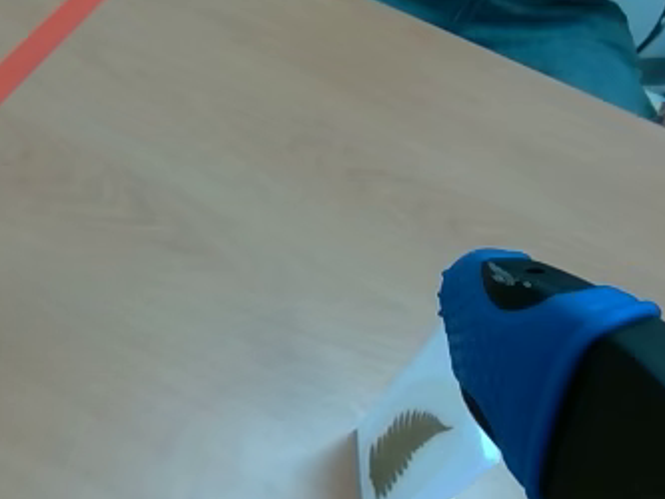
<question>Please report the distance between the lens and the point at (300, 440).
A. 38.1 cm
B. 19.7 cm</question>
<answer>A</answer>
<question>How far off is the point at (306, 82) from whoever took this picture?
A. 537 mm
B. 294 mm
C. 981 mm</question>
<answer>A</answer>
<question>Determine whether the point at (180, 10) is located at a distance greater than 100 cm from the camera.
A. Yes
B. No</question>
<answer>B</answer>
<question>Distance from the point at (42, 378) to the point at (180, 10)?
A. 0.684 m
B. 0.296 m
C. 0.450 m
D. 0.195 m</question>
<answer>B</answer>
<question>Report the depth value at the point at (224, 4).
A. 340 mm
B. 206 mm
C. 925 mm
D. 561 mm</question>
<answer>D</answer>
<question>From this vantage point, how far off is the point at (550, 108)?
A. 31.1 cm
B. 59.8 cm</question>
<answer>B</answer>
